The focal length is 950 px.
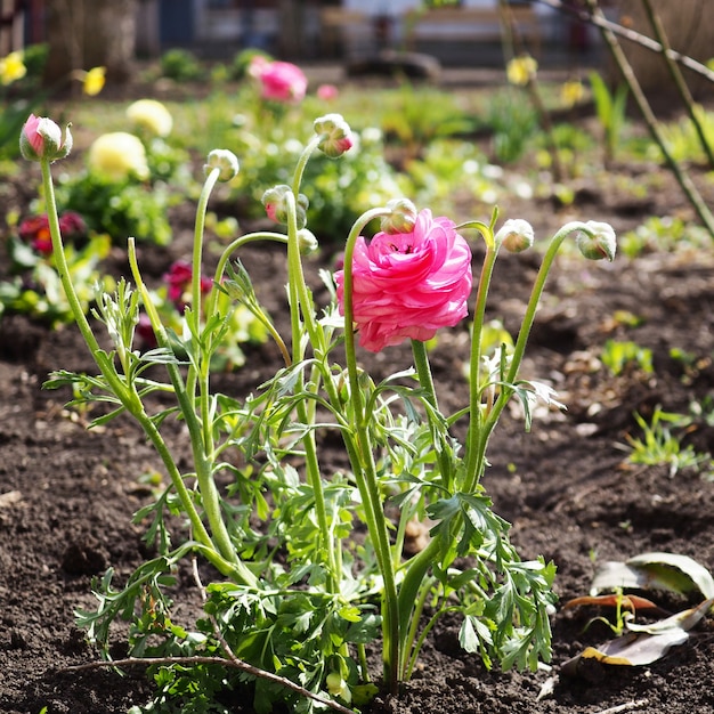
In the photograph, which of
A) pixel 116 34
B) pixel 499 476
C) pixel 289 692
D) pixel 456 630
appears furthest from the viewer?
pixel 116 34

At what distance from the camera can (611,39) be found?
2.97 meters

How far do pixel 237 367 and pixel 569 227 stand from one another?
2055 millimetres

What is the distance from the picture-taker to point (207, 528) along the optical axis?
7.26 ft

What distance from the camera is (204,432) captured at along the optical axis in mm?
1511

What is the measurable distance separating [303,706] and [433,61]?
15950 mm

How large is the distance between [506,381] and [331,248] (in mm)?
3158

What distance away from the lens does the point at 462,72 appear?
15031 millimetres

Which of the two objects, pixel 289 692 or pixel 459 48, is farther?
pixel 459 48

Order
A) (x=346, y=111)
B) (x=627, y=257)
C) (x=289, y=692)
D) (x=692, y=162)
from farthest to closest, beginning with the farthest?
1. (x=346, y=111)
2. (x=692, y=162)
3. (x=627, y=257)
4. (x=289, y=692)

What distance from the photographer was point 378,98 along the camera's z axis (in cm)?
1027

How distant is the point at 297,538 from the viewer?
60.7 inches

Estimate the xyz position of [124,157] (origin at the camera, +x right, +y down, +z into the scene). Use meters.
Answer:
(-1.05, -0.90, 4.27)

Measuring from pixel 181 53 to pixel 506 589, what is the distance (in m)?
13.1

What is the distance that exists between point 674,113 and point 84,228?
21.0 feet

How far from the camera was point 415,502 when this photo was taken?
1570 millimetres

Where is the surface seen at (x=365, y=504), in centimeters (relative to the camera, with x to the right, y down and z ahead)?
(1, 22, 144)

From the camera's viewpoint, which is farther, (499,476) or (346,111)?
(346,111)

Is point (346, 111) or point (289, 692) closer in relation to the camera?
point (289, 692)

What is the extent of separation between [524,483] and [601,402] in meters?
0.62

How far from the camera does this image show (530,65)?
19.0 ft

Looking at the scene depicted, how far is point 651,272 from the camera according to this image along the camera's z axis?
425 centimetres

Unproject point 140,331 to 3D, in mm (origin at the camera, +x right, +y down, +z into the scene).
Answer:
(-685, -81, 3004)
